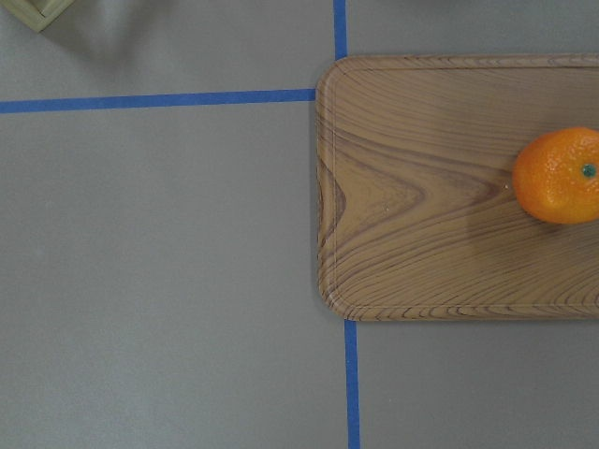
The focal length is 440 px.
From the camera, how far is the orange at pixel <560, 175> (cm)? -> roughly 30.6 cm
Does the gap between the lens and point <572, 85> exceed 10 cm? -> yes
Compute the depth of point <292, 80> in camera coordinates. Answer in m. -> roughly 0.366 m
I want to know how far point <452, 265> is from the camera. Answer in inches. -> roughly 14.0 in
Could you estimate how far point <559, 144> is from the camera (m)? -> roughly 0.310 m
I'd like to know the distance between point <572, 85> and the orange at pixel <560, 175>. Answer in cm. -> roughly 9.9 cm
